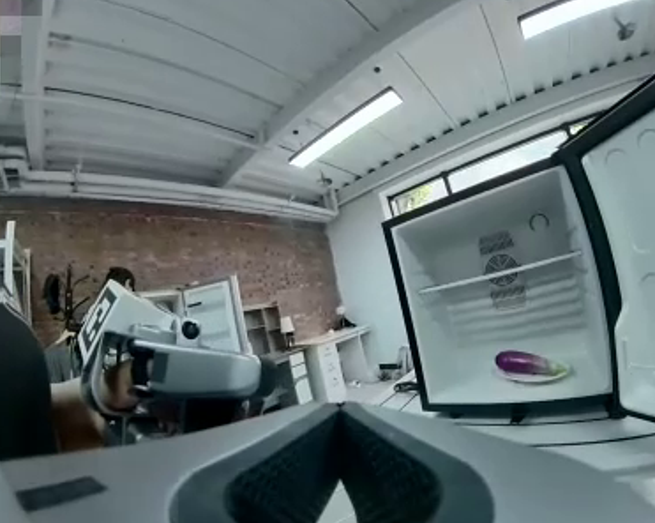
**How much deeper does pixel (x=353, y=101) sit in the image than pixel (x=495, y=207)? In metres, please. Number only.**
1.9

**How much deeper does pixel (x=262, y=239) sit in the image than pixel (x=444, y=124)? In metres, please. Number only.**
0.7

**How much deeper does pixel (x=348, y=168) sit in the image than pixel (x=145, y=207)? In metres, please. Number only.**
1.2

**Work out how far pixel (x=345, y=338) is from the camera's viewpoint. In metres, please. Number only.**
3.5

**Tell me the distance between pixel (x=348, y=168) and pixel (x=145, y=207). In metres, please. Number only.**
2.7

